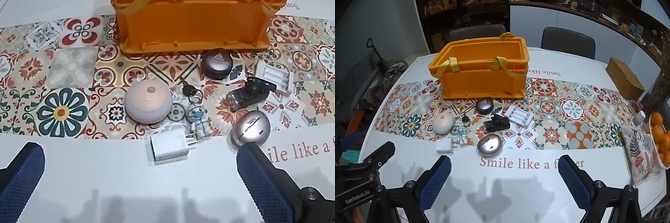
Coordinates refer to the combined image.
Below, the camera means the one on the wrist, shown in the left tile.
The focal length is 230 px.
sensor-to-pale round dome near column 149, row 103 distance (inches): 13.0
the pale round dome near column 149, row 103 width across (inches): 2.8
